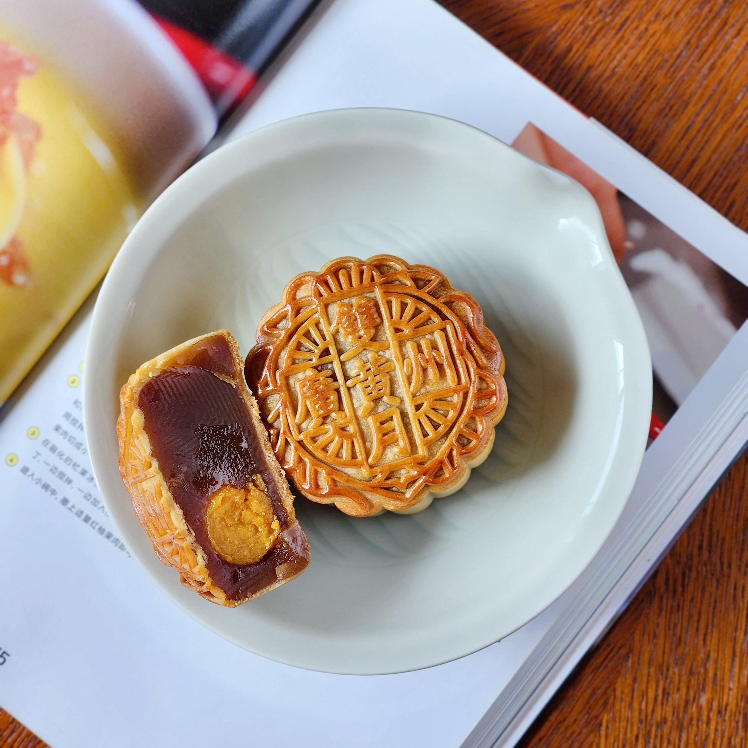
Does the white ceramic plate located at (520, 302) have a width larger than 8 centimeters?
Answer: Yes
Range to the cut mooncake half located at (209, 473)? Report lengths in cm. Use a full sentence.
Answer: Looking through the camera, the cut mooncake half located at (209, 473) is about 23.9 centimeters away.
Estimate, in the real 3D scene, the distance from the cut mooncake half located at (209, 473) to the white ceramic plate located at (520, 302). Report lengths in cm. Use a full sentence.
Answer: A string stretched from the cut mooncake half located at (209, 473) to the white ceramic plate located at (520, 302) would measure 11.6 centimeters.
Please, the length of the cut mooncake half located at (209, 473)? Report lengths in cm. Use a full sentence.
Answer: Tip to tip, the cut mooncake half located at (209, 473) measures about 7.4 centimeters.
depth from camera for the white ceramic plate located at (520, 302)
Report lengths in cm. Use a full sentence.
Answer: The estimated depth of the white ceramic plate located at (520, 302) from the camera is 28.1 centimeters.
